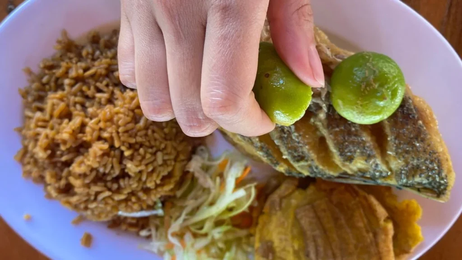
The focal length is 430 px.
<question>Where along the depth axis is the spot at pixel (299, 54), counting from the camera?
[A] 125.1 centimetres
[B] 18.1 centimetres
[C] 34.4 centimetres
[D] 65.6 centimetres</question>
<answer>B</answer>
<question>The shredded cabbage @ (206, 212) is less than 40 centimetres from camera, true?
[A] Yes
[B] No</question>
<answer>A</answer>
<question>Does the seasoned brown rice @ (95, 135) lie beyond 50 centimetres of the camera?
[A] Yes
[B] No</question>
<answer>B</answer>
<question>Farther one, the spot at pixel (347, 159) or the green lime @ (279, 89)?
[A] the spot at pixel (347, 159)
[B] the green lime @ (279, 89)</question>
<answer>A</answer>
<question>Guess how far the spot at pixel (82, 24) is from the lens.
[A] 14.5 centimetres
[B] 28.2 centimetres
[C] 55.1 centimetres</question>
<answer>B</answer>
